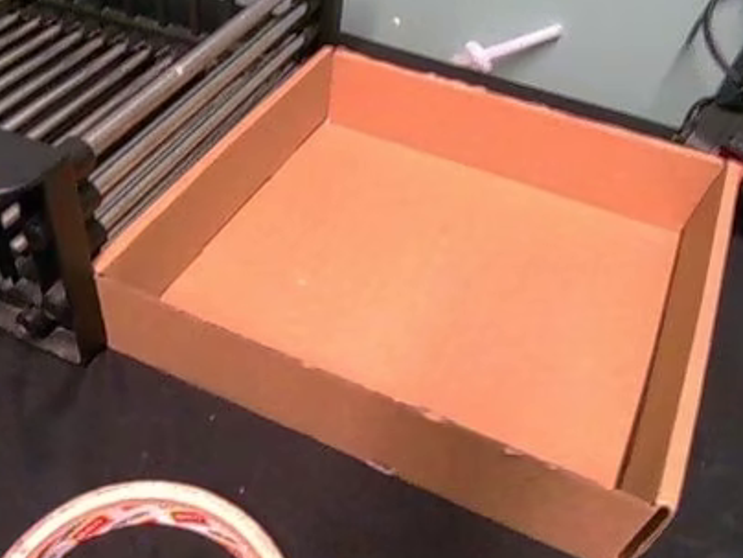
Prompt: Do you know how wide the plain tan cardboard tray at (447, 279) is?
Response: 202 millimeters

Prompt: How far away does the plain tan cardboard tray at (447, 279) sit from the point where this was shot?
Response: 315 millimeters

